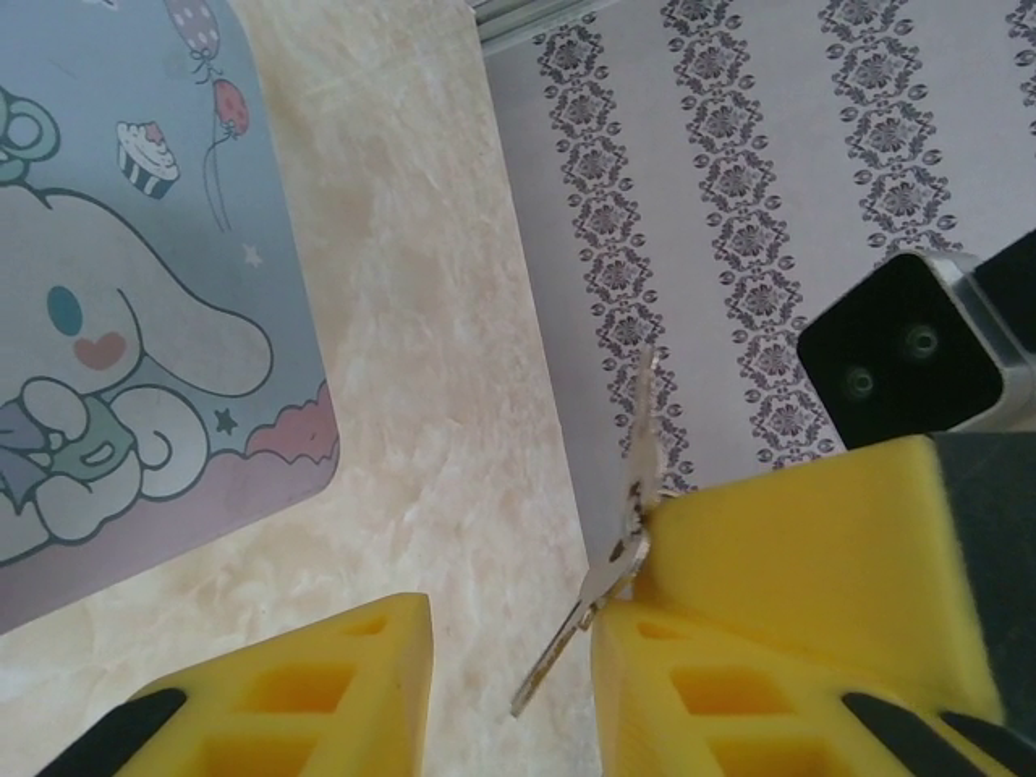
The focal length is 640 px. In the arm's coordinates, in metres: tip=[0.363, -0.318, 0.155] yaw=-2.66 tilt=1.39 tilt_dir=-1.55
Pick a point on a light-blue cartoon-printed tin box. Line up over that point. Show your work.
Light-blue cartoon-printed tin box: at (167, 420)
Going straight down, the gripper lands at: (512, 626)
Offset right in the picture ~ -0.021 m
Offset up in the picture ~ 0.038 m
Picture right, in the arm's axes = (cos(yaw), sin(yaw)) = (cos(-2.66), sin(-2.66)) = (-0.886, -0.463)
Picture up, in the arm's axes = (-sin(yaw), cos(yaw)) = (0.463, -0.886)
Move = offset right * picture right + offset up * picture up = -0.021 * (-0.886, -0.463) + 0.038 * (0.463, -0.886) = (0.036, -0.024) m
Goal = tip + move = (0.363, -0.318) + (0.036, -0.024) = (0.399, -0.342) m
Distance to move = sqrt(0.036**2 + (-0.024)**2) = 0.043 m
Lined up before moving (within 0.02 m)? 0.043 >= 0.02, so no
